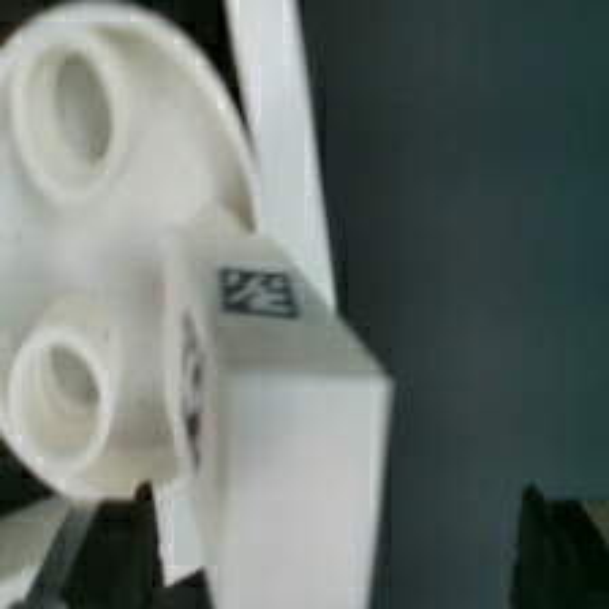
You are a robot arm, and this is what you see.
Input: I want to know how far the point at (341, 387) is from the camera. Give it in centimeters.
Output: 9.4 cm.
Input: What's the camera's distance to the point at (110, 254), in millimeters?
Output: Somewhere near 165 mm.
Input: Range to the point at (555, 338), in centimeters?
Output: I'd say 22.6 cm.
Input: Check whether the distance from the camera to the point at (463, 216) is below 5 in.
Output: No
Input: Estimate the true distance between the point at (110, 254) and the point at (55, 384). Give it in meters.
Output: Around 0.038 m, point to point.
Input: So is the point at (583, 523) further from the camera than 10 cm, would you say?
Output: No
